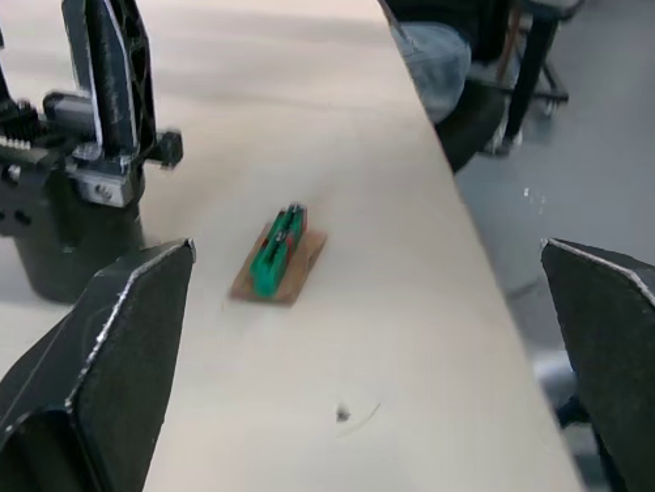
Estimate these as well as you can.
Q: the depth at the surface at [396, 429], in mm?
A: It's about 176 mm away.
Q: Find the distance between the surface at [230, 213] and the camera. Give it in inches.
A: The depth is 10.3 in.
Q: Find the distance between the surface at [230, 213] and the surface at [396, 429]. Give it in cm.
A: Close to 13.6 cm.
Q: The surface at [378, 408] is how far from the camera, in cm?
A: About 18.2 cm.
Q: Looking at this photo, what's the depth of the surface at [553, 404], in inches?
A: It's 7.6 in away.
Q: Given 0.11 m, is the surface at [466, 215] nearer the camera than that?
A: No.
